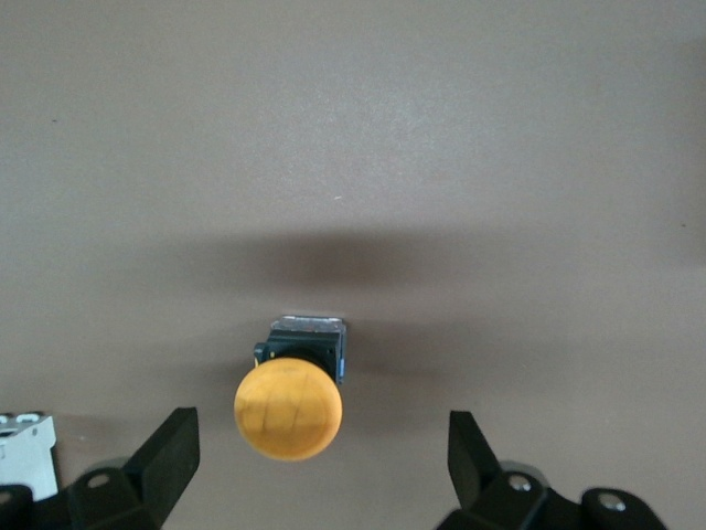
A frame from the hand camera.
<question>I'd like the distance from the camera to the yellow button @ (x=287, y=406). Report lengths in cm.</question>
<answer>15.1</answer>
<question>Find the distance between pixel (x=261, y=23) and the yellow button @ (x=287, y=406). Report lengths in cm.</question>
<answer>17.7</answer>
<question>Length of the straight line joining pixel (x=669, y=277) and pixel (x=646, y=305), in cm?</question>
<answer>1.8</answer>
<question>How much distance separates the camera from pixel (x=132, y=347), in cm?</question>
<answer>22.9</answer>
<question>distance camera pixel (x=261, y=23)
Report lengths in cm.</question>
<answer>20.6</answer>
